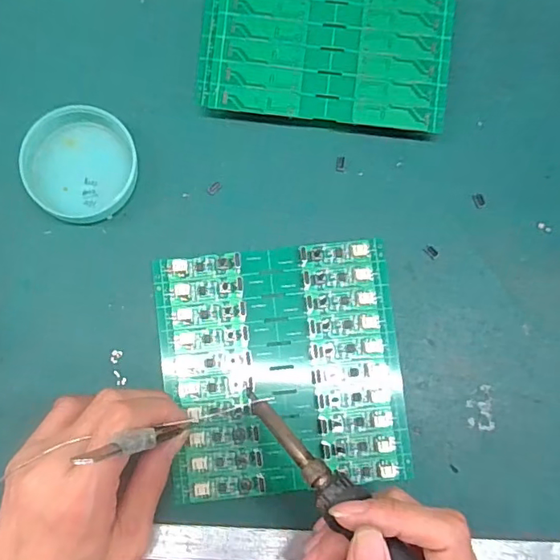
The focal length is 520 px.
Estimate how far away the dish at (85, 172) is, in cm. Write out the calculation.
Edge pixels: (18, 165), (138, 165)
Physical size ≈ 6.9 cm
Size in the image = 138 - 18 = 120 px
Depth = focal length · physical size / size in the image = 520 · 6.9 / 120 = 29.9 cm
